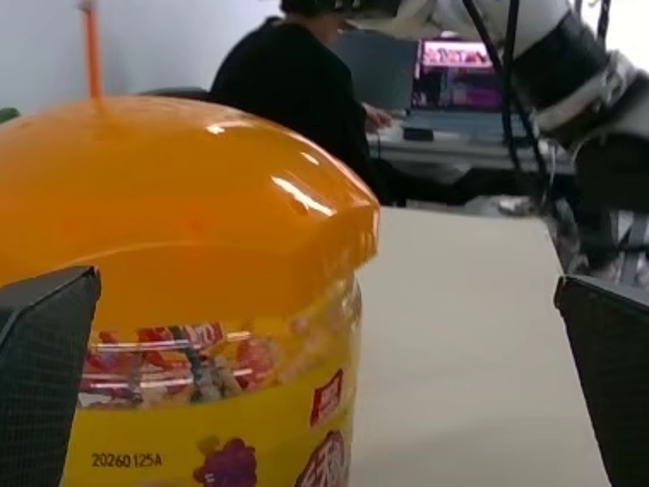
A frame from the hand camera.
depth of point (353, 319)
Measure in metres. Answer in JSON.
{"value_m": 0.164}

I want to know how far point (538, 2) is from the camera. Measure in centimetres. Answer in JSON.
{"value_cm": 41.0}

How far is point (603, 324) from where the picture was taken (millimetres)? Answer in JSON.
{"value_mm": 91}

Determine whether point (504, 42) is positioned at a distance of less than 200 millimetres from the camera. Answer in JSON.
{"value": false}

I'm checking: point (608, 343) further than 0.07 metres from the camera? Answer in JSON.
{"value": true}

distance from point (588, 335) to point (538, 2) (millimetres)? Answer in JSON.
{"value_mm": 362}

